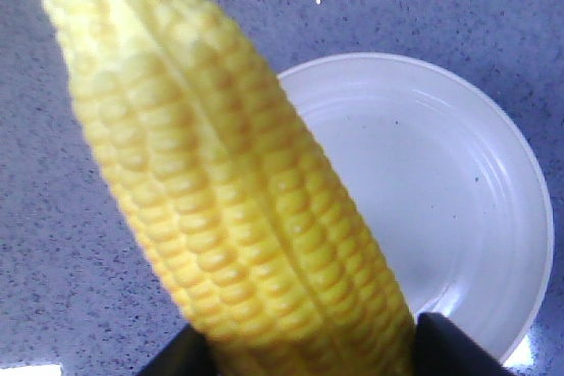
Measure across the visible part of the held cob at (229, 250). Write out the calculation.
True size ≈ 4.1 cm
Edge pixels: (166, 288), (341, 185)
Size in the image = √((341 - 166)² + (288 - 185)²) = 203 px
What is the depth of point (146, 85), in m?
0.08
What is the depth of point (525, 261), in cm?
26.7
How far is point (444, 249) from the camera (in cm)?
28.5
